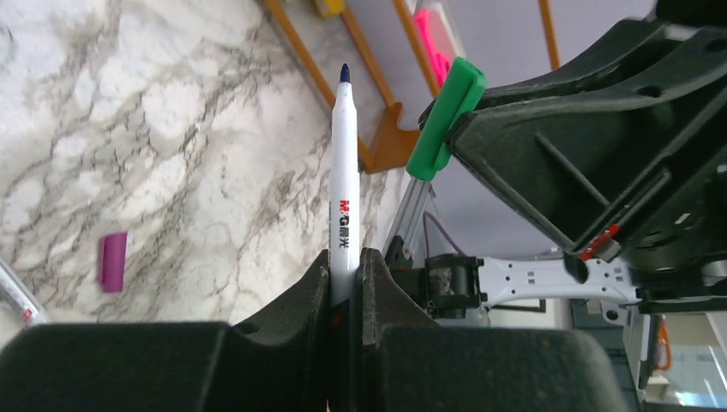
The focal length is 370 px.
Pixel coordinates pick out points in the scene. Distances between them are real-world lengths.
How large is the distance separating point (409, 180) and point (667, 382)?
2.531 m

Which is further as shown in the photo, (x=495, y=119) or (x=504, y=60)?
(x=504, y=60)

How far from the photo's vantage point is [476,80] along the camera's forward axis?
0.386 ft

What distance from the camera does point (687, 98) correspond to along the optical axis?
5.65 inches

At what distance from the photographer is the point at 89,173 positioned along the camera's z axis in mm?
253

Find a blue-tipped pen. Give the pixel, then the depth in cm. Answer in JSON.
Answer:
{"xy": [345, 172], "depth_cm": 11.9}

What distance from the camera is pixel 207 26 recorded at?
1.195 feet

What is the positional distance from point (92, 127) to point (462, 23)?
54.5 cm

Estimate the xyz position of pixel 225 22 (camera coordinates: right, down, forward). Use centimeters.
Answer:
(-14.8, -19.5, 38.4)

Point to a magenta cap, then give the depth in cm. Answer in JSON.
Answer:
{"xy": [112, 261], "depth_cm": 24.9}

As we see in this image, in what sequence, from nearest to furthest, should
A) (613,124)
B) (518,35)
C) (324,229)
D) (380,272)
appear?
(380,272)
(613,124)
(324,229)
(518,35)

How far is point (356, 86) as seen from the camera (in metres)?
0.598

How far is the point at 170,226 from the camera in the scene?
0.977ft

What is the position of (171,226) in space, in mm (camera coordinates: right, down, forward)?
(-158, 13, 299)

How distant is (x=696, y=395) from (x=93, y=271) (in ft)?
9.888

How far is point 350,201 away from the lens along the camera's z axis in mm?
118

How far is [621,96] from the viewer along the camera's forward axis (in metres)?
0.135

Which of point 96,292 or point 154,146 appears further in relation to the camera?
point 154,146

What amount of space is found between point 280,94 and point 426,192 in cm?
44.0

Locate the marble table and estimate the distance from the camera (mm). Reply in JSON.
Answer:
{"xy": [129, 129], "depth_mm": 281}
